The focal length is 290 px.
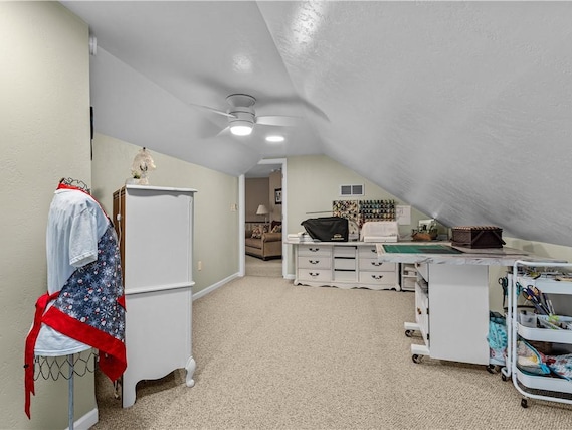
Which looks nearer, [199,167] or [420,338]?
[420,338]

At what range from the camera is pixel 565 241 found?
6.58 ft

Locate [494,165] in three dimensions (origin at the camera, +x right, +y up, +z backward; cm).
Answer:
(106, 25, -156)

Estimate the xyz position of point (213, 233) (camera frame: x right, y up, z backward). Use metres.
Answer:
(-1.12, -0.28, -4.49)

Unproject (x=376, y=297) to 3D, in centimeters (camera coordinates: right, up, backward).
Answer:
(124, -114, -412)

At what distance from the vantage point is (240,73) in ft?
7.08

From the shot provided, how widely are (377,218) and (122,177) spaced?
12.6 feet

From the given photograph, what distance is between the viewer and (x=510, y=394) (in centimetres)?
195

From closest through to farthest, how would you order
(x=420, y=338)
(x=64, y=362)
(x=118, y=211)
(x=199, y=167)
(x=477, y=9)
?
1. (x=477, y=9)
2. (x=64, y=362)
3. (x=118, y=211)
4. (x=420, y=338)
5. (x=199, y=167)

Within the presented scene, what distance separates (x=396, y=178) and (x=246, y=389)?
2641 millimetres

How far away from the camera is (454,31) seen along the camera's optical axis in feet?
2.92

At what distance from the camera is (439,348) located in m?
2.26

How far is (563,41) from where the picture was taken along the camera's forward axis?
0.73 metres

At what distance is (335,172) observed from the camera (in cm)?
521

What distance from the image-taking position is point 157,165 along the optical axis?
10.6 ft

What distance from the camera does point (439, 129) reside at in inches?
61.2

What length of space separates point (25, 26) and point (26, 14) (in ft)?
0.18

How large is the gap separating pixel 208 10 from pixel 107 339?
1.65 meters

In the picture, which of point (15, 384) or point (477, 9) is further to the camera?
point (15, 384)

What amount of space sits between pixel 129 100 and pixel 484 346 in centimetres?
332

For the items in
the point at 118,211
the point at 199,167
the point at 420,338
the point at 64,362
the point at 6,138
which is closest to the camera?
the point at 6,138

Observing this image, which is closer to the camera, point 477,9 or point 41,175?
point 477,9

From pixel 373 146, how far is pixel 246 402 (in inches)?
87.6
